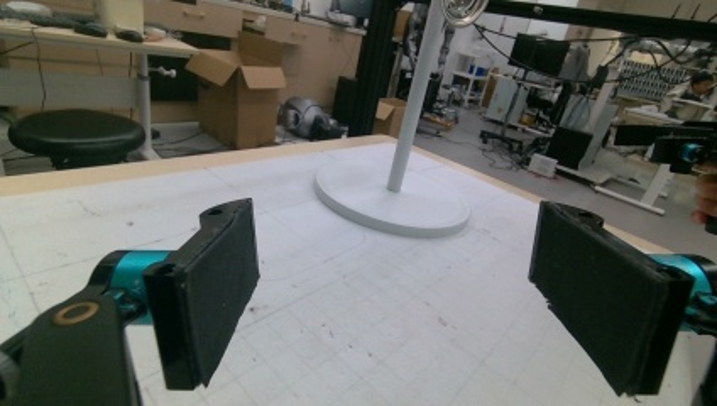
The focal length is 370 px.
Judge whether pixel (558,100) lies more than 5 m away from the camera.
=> No
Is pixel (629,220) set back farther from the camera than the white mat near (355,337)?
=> Yes
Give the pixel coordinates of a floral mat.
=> Not in view
